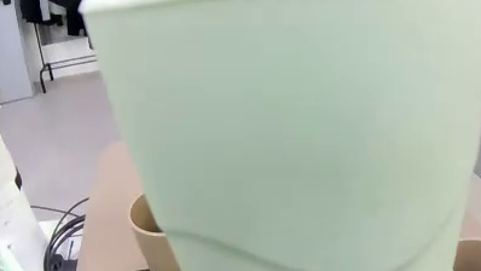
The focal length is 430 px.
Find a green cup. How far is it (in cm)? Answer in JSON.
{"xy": [301, 165], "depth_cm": 6.4}
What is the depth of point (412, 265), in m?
0.080
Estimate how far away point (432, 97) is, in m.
0.064
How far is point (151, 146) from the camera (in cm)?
7.0
